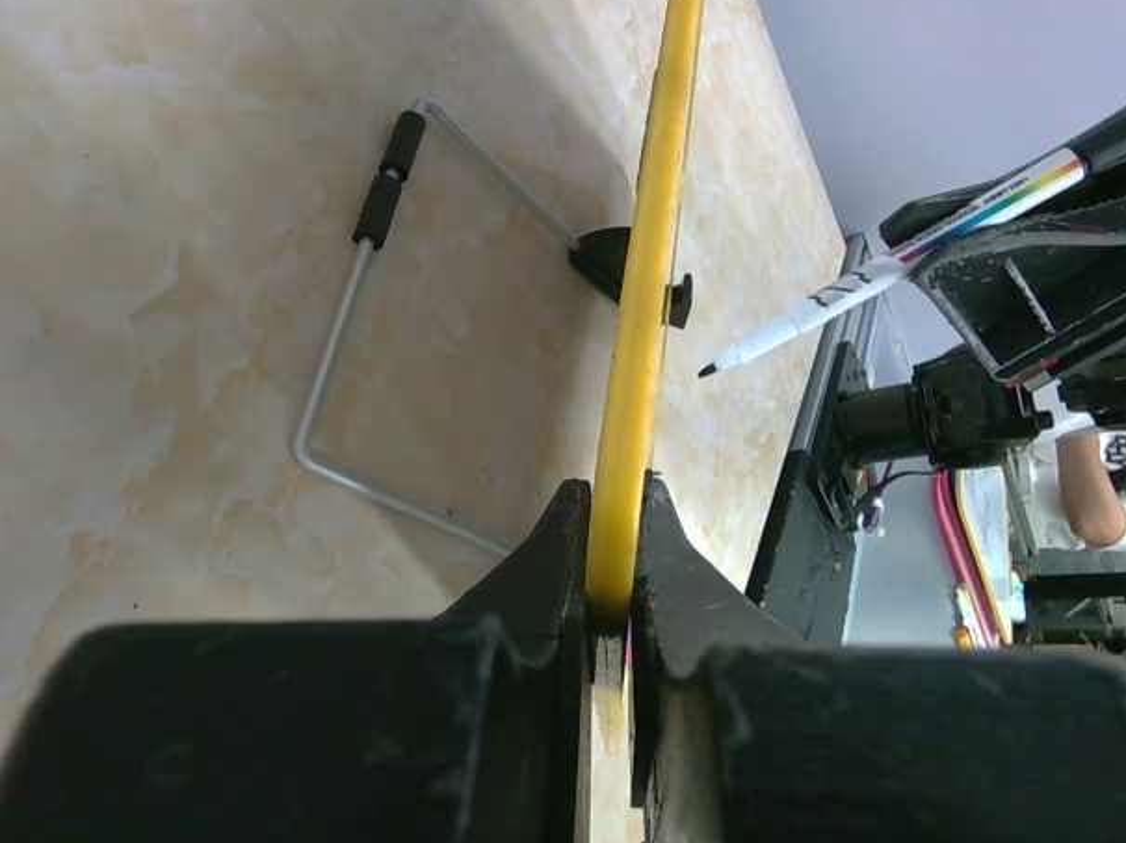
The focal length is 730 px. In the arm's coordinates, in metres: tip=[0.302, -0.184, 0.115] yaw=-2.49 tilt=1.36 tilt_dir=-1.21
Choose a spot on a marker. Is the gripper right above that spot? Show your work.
Marker: at (1047, 179)
Where the gripper would land: (319, 544)
Offset right in the picture ≈ 0.116 m
Offset up in the picture ≈ 0.110 m
Picture right, in the arm's axes = (cos(yaw), sin(yaw)) = (cos(-2.49), sin(-2.49)) = (-0.795, -0.606)
Picture up, in the arm's axes = (-sin(yaw), cos(yaw)) = (0.606, -0.795)
Move = offset right * picture right + offset up * picture up = 0.116 * (-0.795, -0.606) + 0.110 * (0.606, -0.795) = (-0.026, -0.158) m
Target = tip + move = (0.302, -0.184) + (-0.026, -0.158) = (0.276, -0.342) m
Length of the move = sqrt((-0.026)^2 + (-0.158)^2) = 0.160 m
Lined up (within 0.02 m)? 0.160 >= 0.02, so no
